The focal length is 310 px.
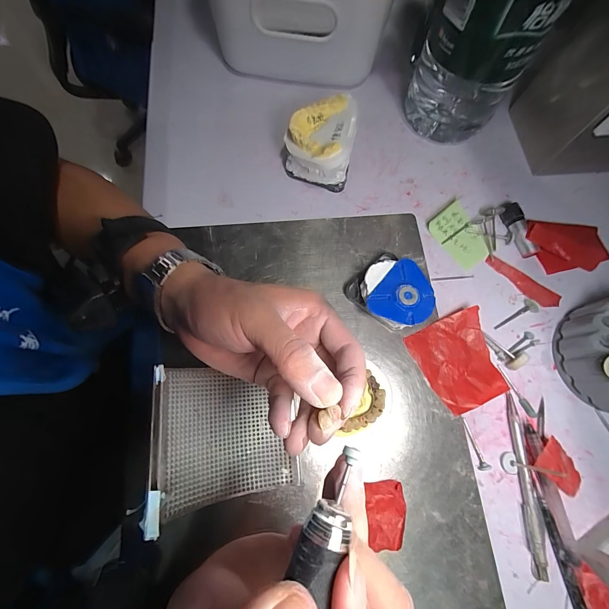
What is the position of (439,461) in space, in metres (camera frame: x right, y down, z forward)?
(0.116, 0.135, 0.267)

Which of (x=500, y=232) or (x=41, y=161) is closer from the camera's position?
(x=41, y=161)

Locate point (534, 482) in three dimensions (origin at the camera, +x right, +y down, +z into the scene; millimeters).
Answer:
(195, 151, 262)

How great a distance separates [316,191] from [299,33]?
0.160 meters

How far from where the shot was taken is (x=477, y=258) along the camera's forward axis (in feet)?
1.073

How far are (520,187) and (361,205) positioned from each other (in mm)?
187

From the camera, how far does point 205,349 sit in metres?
0.206

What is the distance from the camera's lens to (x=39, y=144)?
0.273 m

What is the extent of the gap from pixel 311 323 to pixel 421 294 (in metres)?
0.137

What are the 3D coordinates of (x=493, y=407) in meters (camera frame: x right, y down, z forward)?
(0.173, 0.095, 0.284)

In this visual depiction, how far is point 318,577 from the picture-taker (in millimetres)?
107

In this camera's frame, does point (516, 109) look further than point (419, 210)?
Yes

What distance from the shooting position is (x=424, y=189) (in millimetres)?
349

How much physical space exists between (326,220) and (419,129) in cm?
17.5

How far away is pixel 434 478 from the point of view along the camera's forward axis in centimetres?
26.3

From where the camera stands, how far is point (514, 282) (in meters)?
0.320

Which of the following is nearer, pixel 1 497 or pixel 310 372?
pixel 310 372

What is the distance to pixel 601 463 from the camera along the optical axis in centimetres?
27.3

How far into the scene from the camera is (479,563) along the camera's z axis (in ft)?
0.811

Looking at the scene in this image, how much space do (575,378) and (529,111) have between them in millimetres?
326

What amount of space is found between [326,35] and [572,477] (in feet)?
1.573

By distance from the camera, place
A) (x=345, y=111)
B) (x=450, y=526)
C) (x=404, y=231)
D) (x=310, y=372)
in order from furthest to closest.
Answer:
(x=404, y=231), (x=345, y=111), (x=450, y=526), (x=310, y=372)

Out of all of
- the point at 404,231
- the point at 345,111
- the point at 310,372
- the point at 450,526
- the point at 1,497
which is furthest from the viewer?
the point at 1,497
